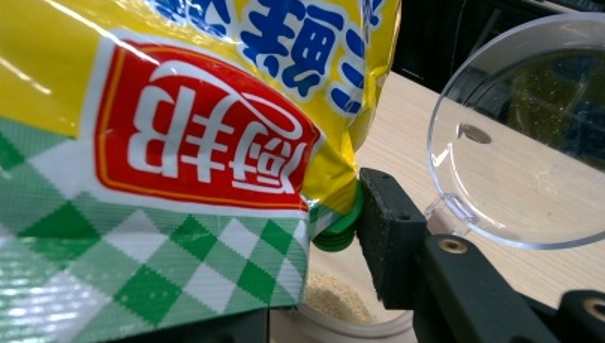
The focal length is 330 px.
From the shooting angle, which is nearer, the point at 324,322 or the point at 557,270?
the point at 324,322

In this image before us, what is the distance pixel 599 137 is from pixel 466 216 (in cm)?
5.2

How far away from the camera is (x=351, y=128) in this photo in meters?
0.088

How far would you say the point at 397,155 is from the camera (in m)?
0.368

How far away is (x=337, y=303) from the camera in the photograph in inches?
6.78

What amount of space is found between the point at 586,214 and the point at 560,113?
3.9cm

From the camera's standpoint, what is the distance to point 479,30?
1548 mm

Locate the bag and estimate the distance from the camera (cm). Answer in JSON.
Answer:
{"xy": [169, 144], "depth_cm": 5.3}

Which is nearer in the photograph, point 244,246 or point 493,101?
point 244,246

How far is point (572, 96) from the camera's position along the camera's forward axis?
120mm

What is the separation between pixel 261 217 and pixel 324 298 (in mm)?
124

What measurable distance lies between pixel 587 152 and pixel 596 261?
0.278 m

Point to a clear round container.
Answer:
[343,309]

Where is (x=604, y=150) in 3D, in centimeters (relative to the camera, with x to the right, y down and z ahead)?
(10.4, -0.7, 11.3)

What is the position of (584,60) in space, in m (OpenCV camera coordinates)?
(0.099, -0.039, 0.114)

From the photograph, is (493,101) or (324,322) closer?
(324,322)

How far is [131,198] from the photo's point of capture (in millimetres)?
49

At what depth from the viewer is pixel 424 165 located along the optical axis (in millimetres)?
364

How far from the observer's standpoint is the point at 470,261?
0.070 m
